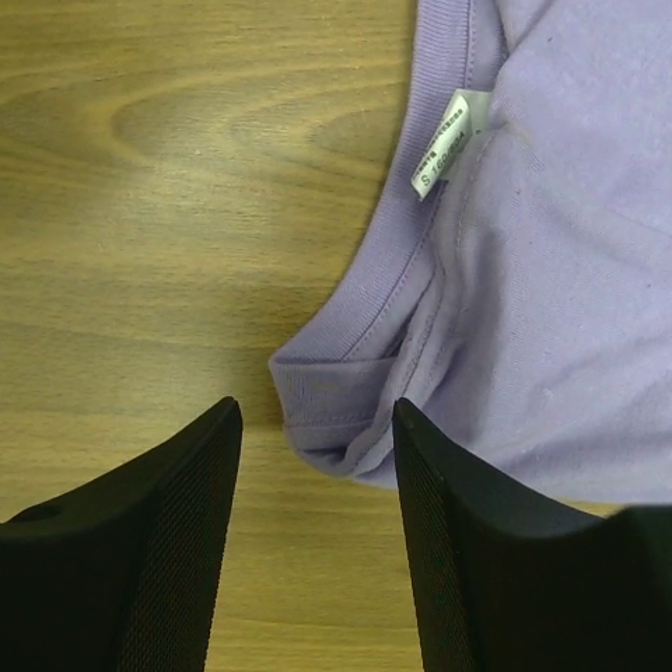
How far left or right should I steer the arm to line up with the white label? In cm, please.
4.2 centimeters right
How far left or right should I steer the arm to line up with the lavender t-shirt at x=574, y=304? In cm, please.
7.8 centimeters right
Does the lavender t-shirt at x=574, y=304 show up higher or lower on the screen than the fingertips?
higher
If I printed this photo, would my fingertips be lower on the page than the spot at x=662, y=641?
no
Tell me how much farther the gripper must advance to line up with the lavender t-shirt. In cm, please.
about 3.2 centimeters
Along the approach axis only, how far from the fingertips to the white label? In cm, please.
about 6.3 centimeters
